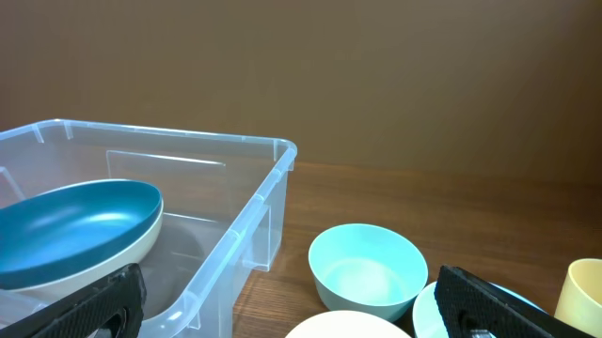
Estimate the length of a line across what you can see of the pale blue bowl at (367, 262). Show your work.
True span ≈ 11.5 cm
Edges: (308, 259), (426, 281)
Span in the image = √((426 - 308)² + (281 - 259)²) = 120 px
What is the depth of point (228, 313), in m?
0.271
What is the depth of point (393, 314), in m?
0.271
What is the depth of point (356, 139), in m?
0.607
